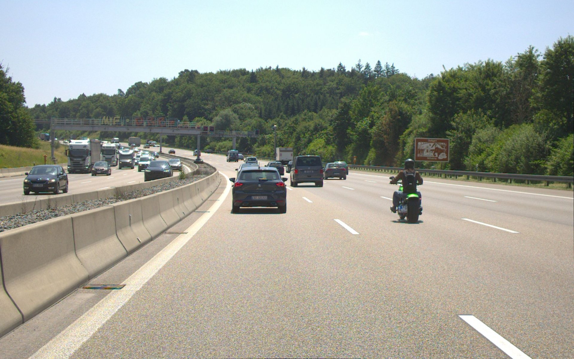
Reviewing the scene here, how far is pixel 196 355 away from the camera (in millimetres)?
8155

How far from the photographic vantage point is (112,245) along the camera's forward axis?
15.0 meters

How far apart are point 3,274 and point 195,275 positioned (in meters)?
4.84

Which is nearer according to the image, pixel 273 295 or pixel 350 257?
pixel 273 295

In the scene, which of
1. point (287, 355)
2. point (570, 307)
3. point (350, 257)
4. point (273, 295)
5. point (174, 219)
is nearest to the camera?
point (287, 355)

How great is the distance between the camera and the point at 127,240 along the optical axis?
53.5ft

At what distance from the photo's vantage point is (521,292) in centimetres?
1216

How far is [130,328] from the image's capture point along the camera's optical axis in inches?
373

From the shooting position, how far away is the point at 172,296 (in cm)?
1193

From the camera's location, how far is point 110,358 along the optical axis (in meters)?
8.02

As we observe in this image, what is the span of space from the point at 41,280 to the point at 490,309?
4671 millimetres

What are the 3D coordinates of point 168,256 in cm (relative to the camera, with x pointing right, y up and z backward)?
(-189, -130, -1666)

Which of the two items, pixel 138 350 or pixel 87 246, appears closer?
pixel 138 350

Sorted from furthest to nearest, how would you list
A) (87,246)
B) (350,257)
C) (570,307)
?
(350,257) > (87,246) > (570,307)

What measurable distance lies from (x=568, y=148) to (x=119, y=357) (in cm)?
7059

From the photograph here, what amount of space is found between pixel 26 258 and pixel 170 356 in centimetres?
275

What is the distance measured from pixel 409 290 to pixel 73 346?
195 inches

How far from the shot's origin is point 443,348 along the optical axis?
8456 millimetres

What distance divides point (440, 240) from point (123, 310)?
10.7 m

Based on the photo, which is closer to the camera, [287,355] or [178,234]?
[287,355]

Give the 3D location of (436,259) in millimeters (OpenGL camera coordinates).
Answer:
(2413, -1319, -16334)

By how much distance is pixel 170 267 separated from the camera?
14850 millimetres

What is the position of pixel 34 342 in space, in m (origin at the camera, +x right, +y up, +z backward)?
(-2.11, -1.39, -8.62)
